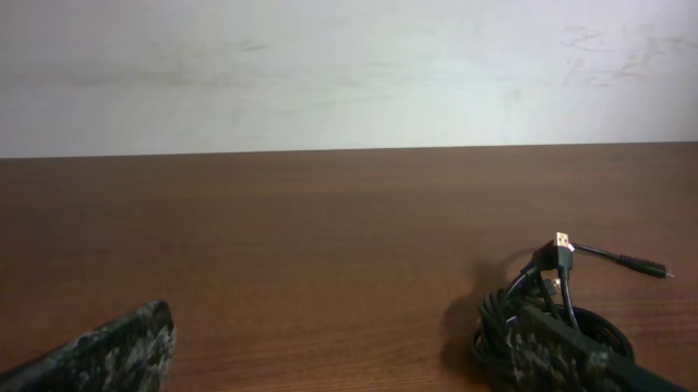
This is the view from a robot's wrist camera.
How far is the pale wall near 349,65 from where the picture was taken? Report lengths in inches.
Around 22 inches
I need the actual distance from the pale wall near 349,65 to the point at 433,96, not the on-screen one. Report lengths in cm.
Around 16 centimetres
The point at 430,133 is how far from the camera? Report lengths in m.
Around 0.64 metres
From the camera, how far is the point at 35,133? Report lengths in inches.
Around 22 inches
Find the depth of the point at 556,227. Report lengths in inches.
Around 18 inches
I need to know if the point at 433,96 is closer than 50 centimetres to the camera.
No
